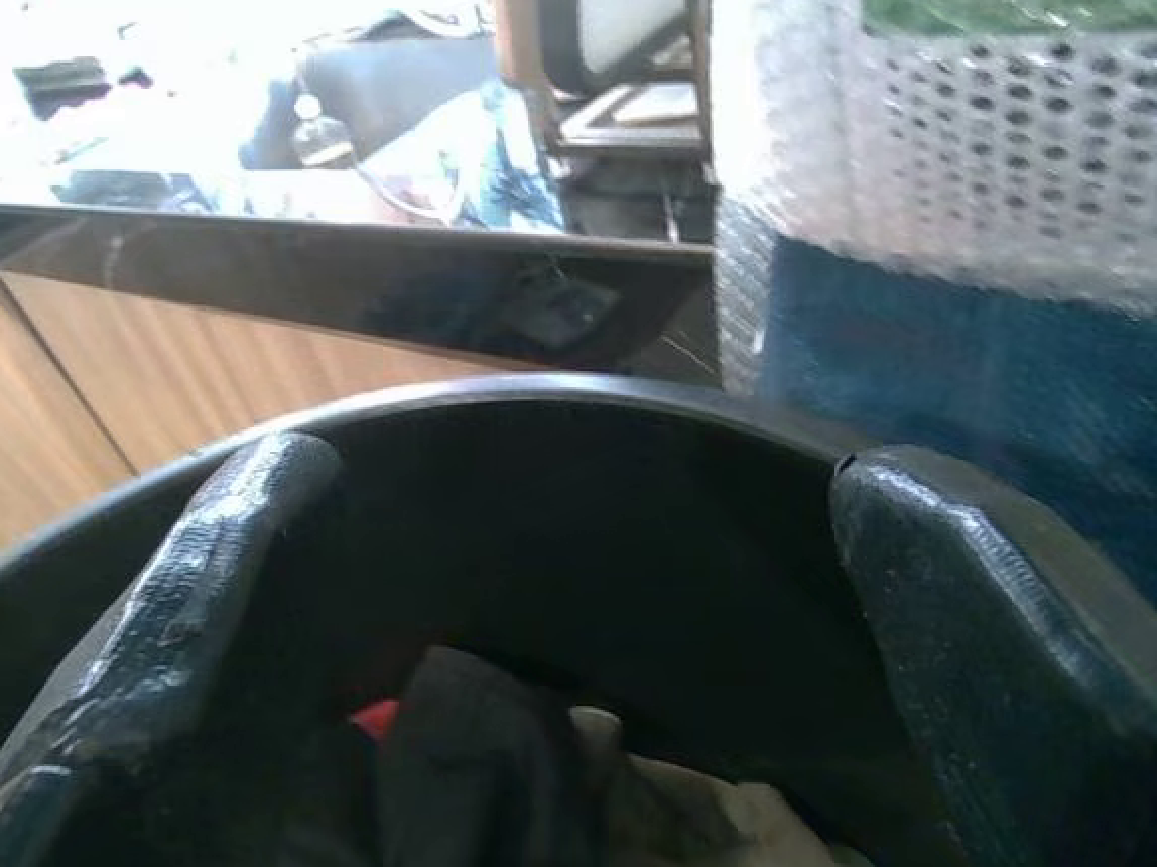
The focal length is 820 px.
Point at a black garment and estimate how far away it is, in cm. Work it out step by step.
Location: (482, 797)
Opposite edges: (379, 763), (581, 763)
Size in the image = 581 - 379 = 202 px
Actual size ≈ 6.0 cm
Distance from the camera = focal length · actual size / size in the image = 820 · 6.0 / 202 = 24.4 cm
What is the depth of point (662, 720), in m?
0.245
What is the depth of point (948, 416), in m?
0.267
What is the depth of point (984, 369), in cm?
24.6
